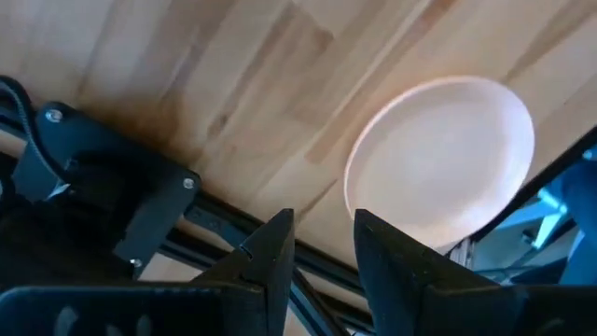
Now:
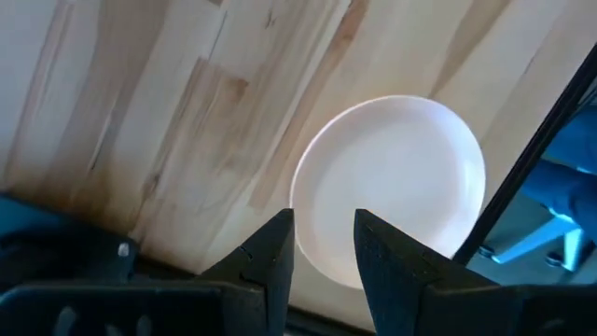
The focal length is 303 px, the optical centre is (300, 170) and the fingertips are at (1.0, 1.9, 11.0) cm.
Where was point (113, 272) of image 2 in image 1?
[174, 202]
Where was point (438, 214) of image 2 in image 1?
[469, 195]
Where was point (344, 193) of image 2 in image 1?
[394, 164]
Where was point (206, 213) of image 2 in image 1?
[264, 159]
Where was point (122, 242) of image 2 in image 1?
[188, 176]
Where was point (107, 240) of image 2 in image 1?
[171, 170]
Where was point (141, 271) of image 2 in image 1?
[196, 203]
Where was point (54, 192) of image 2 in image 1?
[124, 117]
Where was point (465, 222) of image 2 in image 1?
[493, 207]
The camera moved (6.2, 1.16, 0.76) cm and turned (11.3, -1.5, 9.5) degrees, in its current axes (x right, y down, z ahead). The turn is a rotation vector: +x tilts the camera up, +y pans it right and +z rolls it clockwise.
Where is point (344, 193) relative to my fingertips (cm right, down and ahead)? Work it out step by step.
In image 1: (394, 164)
Lens distortion: small
Corrected for the turn = (394, 164) rotated by (-11.3, 1.5, -9.5) degrees = (406, 208)
Shift in x = 406 − 344 = 62 px
Pixels from centre = 406 − 300 = 106 px
Depth = (focal length × move right − pixels from centre × move ahead) / shift = (303 × 6.2 − 106 × 0.76) / 62 = (1878.6 − 80.56) / 62 = 1798.04 / 62 = 29.0 cm
Right of the camera = (x − centre x) × depth / focal length = (344 − 300) × 29.0 / 303 = 4.2 cm
Down from the camera = (y − centre y) × depth / focal length = (193 − 170) × 29.0 / 303 = 2.2 cm
From the fingertips = (right, down, depth) − fingertips = (4.2, 2.2, 29.0) − (1.0, 1.9, 11.0) = (3.2, 0.3, 18.0) cm
If I closed now, would that point be between the fingertips? no
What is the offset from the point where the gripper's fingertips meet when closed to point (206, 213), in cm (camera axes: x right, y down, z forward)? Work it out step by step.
In image 1: (264, 159)
Lens distortion: small
Corrected for the turn = (264, 159) rotated by (-11.3, 1.5, -9.5) degrees = (275, 224)
Shift in x = 275 − 206 = 69 px
Pixels from centre = 275 − 300 = -25 px
Depth = (focal length × move right − pixels from centre × move ahead) / shift = (303 × 6.2 − (-25) × 0.76) / 69 = (1878.6 − (-19)) / 69 = 1897.6 / 69 = 27.5 cm
Right of the camera = (x − centre x) × depth / focal length = (206 − 300) × 27.5 / 303 = -8.5 cm
Down from the camera = (y − centre y) × depth / focal length = (213 − 170) × 27.5 / 303 = 3.9 cm
From the fingertips = (right, down, depth) − fingertips = (-8.5, 3.9, 27.5) − (1.0, 1.9, 11.0) = (-9.5, 2.0, 16.5) cm
If I closed now, would that point be between the fingertips? no
